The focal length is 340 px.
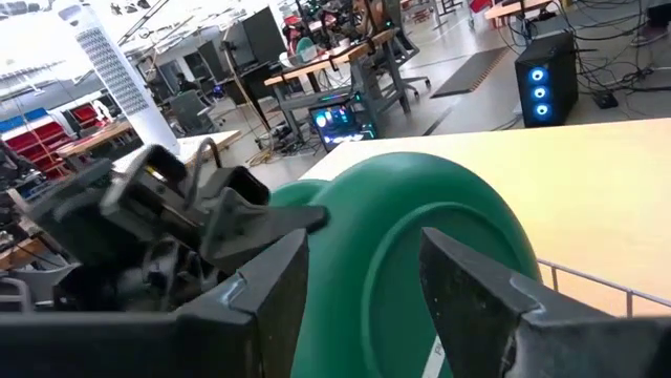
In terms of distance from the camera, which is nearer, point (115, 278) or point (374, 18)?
point (115, 278)

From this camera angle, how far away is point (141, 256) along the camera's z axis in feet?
0.87

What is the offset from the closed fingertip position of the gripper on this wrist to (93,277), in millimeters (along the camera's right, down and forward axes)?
(-200, 51, 156)

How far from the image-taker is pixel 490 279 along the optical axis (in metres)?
0.07

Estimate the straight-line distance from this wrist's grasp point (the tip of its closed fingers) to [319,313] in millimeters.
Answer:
98

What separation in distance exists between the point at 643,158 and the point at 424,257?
2.671ft

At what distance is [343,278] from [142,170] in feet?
0.49

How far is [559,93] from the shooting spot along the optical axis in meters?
2.46

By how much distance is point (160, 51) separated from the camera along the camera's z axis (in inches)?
191.17

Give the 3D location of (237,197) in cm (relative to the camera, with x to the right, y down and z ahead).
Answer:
(-7.2, 0.6, 25.1)

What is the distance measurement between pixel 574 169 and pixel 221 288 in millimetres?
839

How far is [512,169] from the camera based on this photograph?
0.80 meters

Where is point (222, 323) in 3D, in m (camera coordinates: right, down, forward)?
(-0.017, 0.020, 0.051)

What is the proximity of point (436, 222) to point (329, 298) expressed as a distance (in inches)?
3.25

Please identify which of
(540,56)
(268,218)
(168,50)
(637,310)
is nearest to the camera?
(268,218)

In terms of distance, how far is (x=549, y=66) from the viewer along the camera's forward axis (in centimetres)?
232.0

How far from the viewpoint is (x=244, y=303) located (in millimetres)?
61

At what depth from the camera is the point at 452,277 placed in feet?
0.27

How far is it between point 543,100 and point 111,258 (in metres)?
2.85

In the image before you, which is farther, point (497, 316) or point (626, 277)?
point (626, 277)

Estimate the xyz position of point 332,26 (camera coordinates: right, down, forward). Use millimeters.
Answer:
(-24, -1906, 3981)

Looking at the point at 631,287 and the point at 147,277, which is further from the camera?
the point at 631,287

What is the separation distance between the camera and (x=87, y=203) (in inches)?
9.28

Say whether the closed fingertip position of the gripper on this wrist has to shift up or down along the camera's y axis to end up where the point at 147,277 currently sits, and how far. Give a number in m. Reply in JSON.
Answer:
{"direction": "down", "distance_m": 0.050}

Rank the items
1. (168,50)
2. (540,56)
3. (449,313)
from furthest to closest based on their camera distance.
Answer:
(168,50) > (540,56) > (449,313)

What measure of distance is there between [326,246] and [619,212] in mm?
614

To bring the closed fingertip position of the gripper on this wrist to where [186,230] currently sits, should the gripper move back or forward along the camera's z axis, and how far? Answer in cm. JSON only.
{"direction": "forward", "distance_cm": 11.4}
